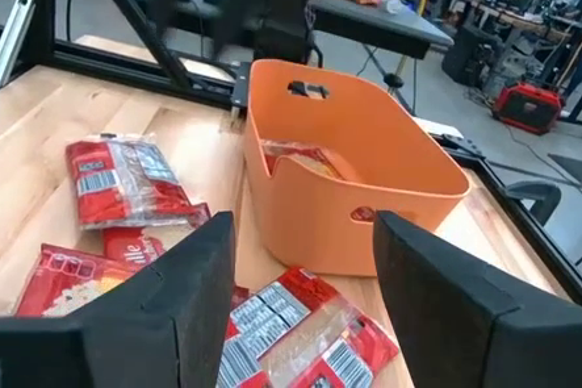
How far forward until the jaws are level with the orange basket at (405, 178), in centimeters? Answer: roughly 35.4 cm
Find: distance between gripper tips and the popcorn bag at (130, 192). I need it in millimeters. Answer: roughly 324 mm
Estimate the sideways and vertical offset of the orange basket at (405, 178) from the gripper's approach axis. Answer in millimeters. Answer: 145 mm right, then 143 mm down
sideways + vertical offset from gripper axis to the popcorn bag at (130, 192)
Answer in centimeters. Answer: 14.1 cm left, then 12.0 cm down
